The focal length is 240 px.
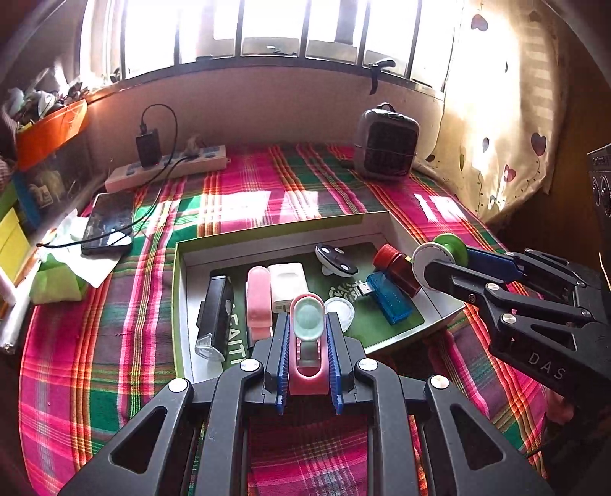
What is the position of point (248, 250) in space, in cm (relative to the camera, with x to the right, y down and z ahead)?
(-5.9, -0.9, 23.8)

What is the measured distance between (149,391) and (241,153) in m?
0.467

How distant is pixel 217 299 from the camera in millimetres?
174

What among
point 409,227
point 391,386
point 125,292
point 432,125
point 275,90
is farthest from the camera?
point 432,125

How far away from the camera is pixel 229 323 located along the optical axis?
0.597ft

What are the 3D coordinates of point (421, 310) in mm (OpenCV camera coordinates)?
(118, 52, 215)

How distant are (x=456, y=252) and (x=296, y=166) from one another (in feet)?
1.173

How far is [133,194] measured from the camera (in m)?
0.316

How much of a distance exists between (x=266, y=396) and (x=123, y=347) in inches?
7.04

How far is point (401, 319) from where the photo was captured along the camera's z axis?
0.200m

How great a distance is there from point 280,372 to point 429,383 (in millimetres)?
52

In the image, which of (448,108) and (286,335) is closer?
(286,335)

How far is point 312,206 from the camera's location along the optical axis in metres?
0.326

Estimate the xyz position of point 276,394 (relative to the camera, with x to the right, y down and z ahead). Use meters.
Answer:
(-0.010, 0.045, 0.069)

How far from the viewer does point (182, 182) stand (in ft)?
1.166

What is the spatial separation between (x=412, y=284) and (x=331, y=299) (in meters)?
0.084

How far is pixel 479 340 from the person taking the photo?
19.1cm

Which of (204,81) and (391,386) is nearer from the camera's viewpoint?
(391,386)

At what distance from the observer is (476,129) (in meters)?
0.418

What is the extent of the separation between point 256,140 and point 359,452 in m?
0.577

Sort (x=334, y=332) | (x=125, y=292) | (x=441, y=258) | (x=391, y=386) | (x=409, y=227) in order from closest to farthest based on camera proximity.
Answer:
(x=391, y=386) < (x=334, y=332) < (x=441, y=258) < (x=125, y=292) < (x=409, y=227)

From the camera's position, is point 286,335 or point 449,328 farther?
point 449,328

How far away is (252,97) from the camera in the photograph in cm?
42.0
